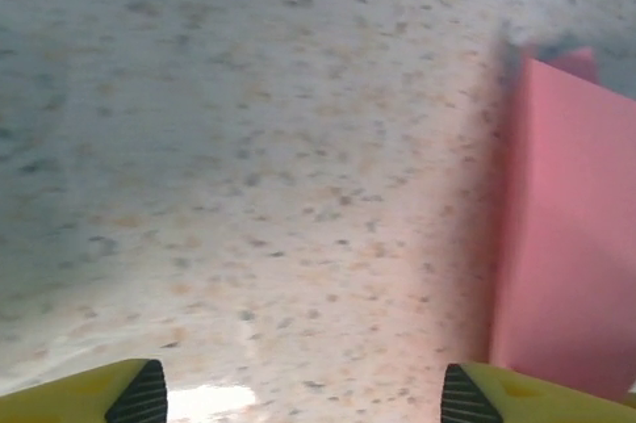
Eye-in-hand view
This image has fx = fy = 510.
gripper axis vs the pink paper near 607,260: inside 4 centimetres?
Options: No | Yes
No
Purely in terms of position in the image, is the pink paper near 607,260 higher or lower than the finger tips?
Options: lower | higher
higher
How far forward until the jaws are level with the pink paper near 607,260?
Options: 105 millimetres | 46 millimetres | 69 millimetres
69 millimetres
